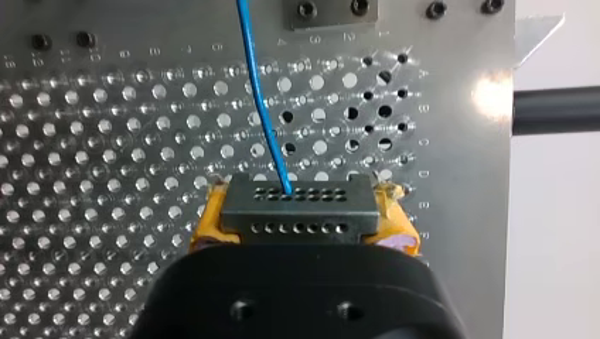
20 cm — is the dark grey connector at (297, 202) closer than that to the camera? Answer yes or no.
Yes
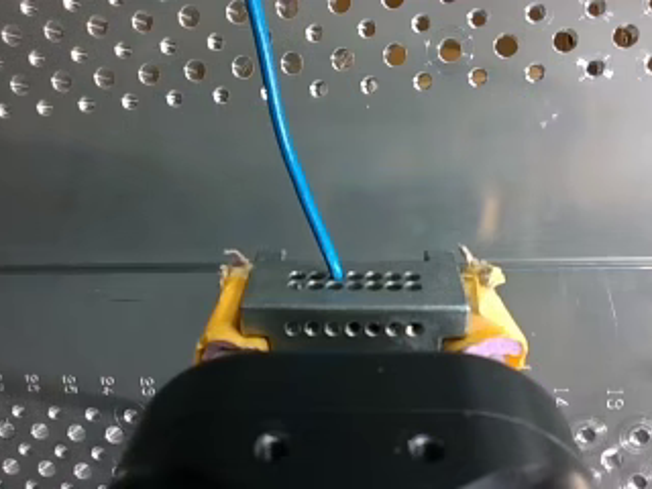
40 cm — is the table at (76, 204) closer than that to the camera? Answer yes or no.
Yes
